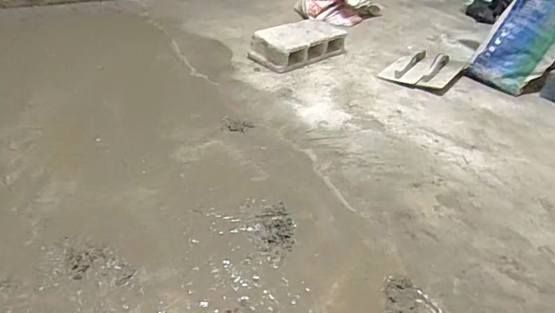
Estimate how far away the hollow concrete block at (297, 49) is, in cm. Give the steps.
Edges: (247, 56), (347, 32)
Actual size ≈ 41.7 cm
Size in the image = √((347 - 247)² + (56 - 32)²) = 103 px
Focal length ≈ 420 px
Depth = focal length × actual size / size in the image = 420 × 41.7 / 103 = 170.0 cm
